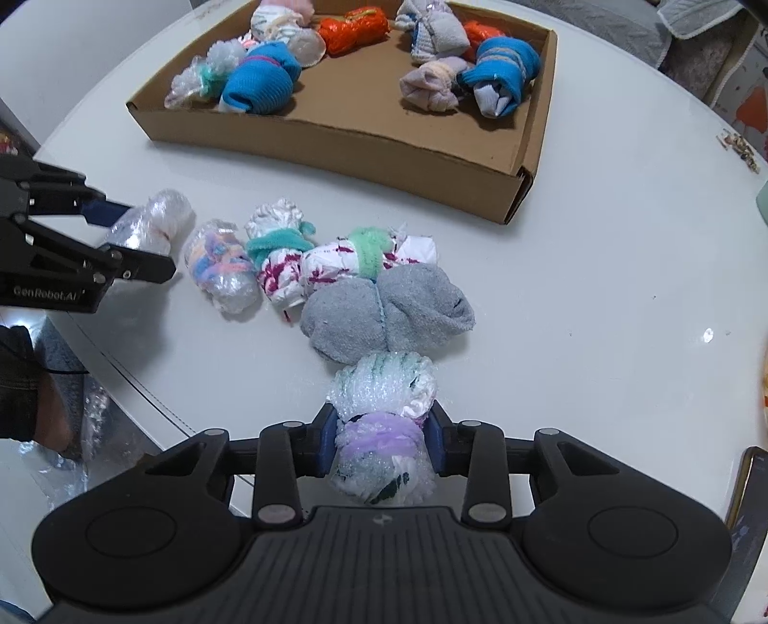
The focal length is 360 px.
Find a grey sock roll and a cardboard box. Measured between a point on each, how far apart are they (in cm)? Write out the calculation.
Grey sock roll: at (414, 308), depth ≈ 13.7 cm
Cardboard box: at (489, 154), depth ≈ 20.3 cm
Offset across the image ≈ 11.8 cm
Depth offset = 20.3 − 13.7 = 6.6 cm
Total distance = √(offset across the image² + depth offset²) = √(11.8² + 6.6²) = 13.5 cm
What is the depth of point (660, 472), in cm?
14.4
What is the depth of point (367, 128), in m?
0.211
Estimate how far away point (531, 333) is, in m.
0.169
